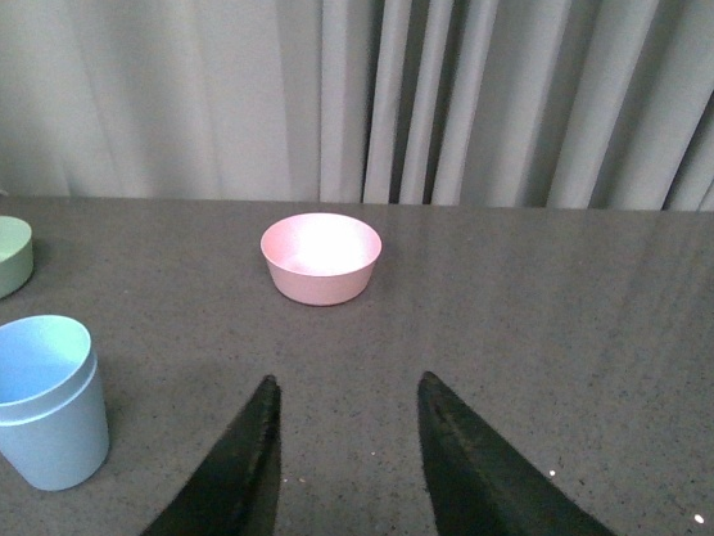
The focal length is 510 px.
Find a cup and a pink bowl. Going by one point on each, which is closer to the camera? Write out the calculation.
Cup: pixel (27, 381), depth: about 34.1 cm
Pink bowl: pixel (321, 253), depth: about 56.0 cm
Comparison: 34.1 < 56.0
Closer: cup
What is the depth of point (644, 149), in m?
0.623
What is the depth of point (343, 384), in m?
0.407
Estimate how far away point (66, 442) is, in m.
0.307
